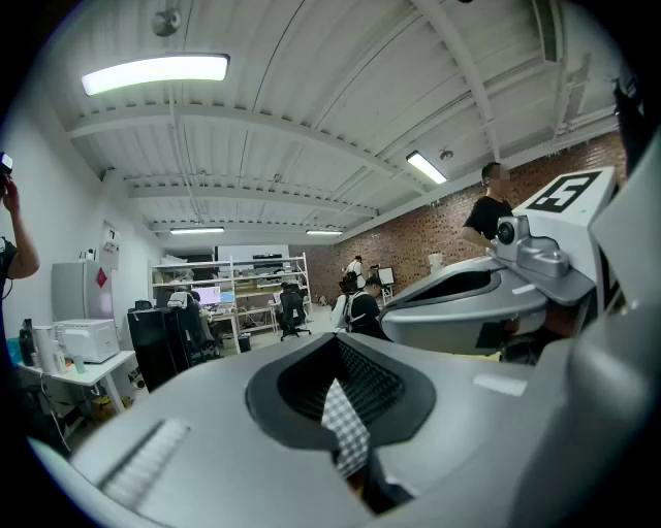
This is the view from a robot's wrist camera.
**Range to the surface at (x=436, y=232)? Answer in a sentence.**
Measured from the camera, the surface at (x=436, y=232) is 9.5 ft away.

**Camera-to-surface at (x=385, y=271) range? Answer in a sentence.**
The camera is separated from the surface at (x=385, y=271) by 12.8 ft.

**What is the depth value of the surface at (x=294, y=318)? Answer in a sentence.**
In camera coordinates, the surface at (x=294, y=318) has a depth of 9.4 ft.

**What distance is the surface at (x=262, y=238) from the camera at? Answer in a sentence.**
The surface at (x=262, y=238) appears at a camera distance of 13.2 ft.

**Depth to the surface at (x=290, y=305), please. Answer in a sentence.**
Along the camera's viewing axis, the surface at (x=290, y=305) is 9.3 ft out.

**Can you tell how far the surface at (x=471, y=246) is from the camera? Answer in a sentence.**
Measured from the camera, the surface at (x=471, y=246) is 7.7 ft away.

